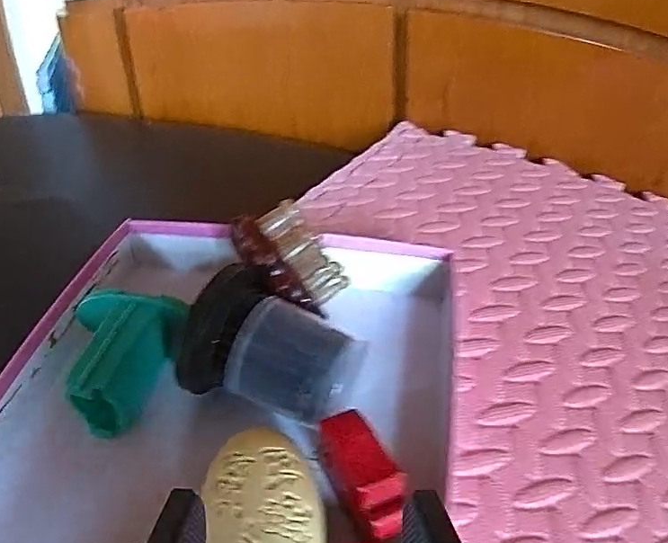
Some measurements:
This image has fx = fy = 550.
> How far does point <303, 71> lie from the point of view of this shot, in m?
~0.551 m
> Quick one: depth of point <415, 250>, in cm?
~28.4 cm
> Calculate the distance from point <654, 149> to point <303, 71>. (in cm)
~34.6 cm
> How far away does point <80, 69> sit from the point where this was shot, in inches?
~29.0 in
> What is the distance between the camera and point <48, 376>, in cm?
~23.9 cm
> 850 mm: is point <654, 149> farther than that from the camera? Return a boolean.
false
